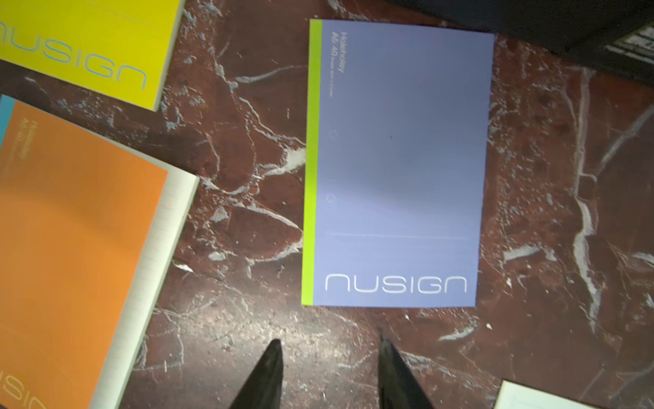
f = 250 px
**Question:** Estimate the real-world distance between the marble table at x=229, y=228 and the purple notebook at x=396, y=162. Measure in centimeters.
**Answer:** 14.7

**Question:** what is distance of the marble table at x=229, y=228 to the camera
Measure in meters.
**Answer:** 0.206

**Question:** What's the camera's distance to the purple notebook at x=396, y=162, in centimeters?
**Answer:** 21.0

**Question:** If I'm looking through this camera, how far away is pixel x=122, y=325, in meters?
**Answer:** 0.205

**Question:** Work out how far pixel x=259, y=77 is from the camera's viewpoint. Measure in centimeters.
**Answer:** 20.2

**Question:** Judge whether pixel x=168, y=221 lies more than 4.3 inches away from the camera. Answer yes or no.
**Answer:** Yes

